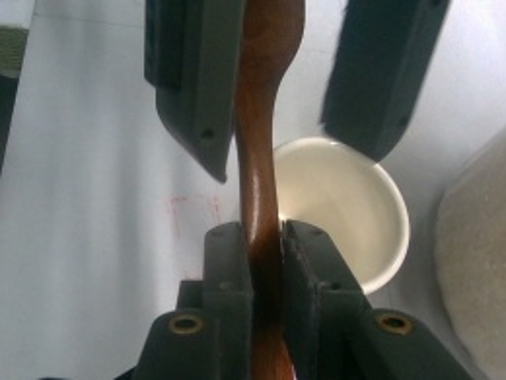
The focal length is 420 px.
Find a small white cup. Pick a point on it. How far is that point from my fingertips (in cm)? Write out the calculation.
Where the fingertips would meet: pixel (258, 258), depth ≈ 11.2 cm
Small white cup: pixel (339, 193), depth ≈ 17.9 cm
Forward = object depth - fingertip depth = 17.9 - 11.2 = 6.7 cm
Right of the fingertips ≈ 4.0 cm
Down from the fingertips ≈ -2.3 cm
Distance = √(forward² + right² + down²) = √(6.7² + 4.0² + (-2.3)²) = 8.1 cm
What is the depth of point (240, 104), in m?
0.10
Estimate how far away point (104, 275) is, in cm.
20.0
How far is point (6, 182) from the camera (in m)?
0.21
